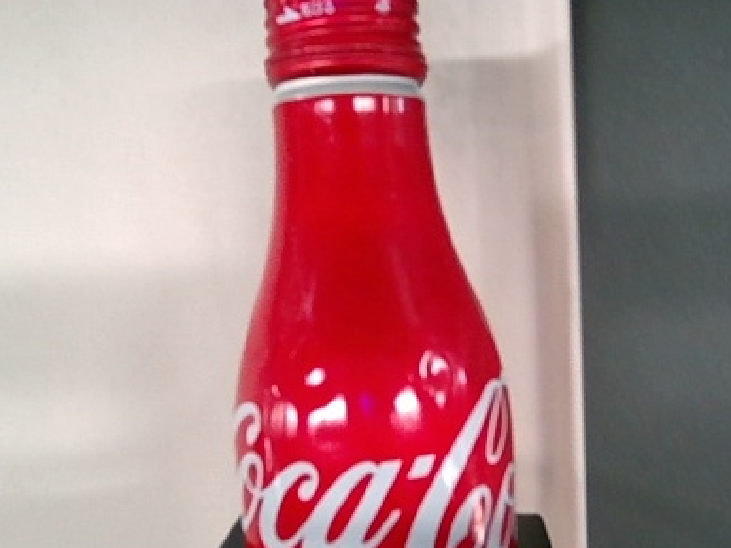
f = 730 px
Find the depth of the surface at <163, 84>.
That's 19.6 cm.
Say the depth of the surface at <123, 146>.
That's 19.9 cm.
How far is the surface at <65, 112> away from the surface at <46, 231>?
Straight line: 3.2 cm.
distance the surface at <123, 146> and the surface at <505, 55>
Around 10.3 cm, point to point.
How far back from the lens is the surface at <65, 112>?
The surface at <65, 112> sits about 19.9 cm away.
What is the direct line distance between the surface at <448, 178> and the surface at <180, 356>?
Around 8.8 cm, point to point.
